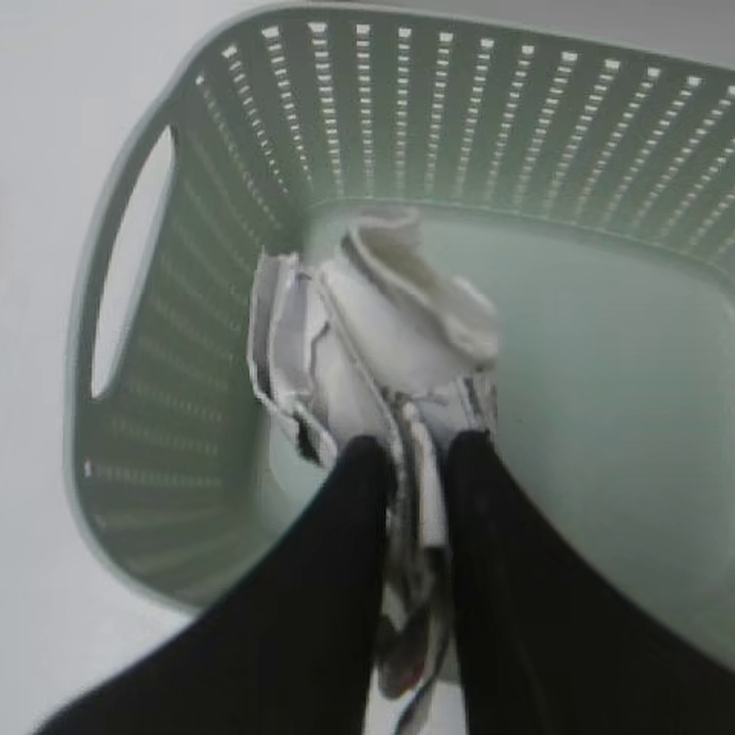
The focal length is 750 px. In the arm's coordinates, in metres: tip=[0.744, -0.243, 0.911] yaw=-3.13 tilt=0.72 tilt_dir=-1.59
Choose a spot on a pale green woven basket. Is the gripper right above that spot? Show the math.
Pale green woven basket: at (669, 170)
Spot straight below the gripper: (403, 530)
Offset right in the image ≈ 0.077 m
Offset up in the image ≈ 0.099 m
Image right, in the arm's axes = (cos(yaw), sin(yaw)) = (cos(-3.13), sin(-3.13)) = (-1.000, -0.012)
Image up, in the arm's axes = (-sin(yaw), cos(yaw)) = (0.012, -1.000)
Move = offset right × image right + offset up × image up = 0.077 × (-1.000, -0.012) + 0.099 × (0.012, -1.000) = (-0.076, -0.100) m
Goal = tip + move = (0.744, -0.243) + (-0.076, -0.100) = (0.668, -0.343) m
Length of the move = √((-0.076)² + (-0.100)²) = 0.126 m
Lined up (within 0.02 m)? 0.126 ≥ 0.02, so no
